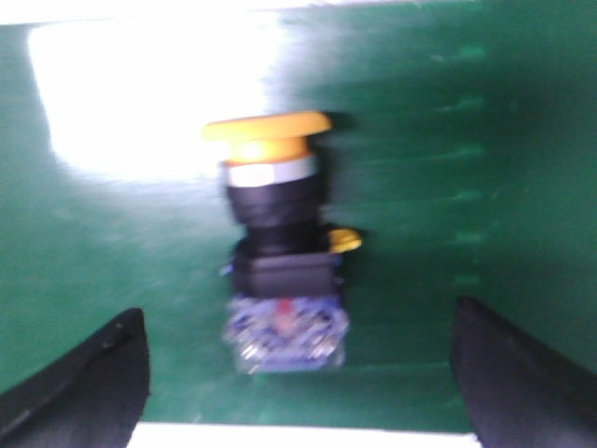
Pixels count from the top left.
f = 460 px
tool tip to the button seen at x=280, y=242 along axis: 5.2 centimeters
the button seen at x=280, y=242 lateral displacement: 0.9 centimeters to the left
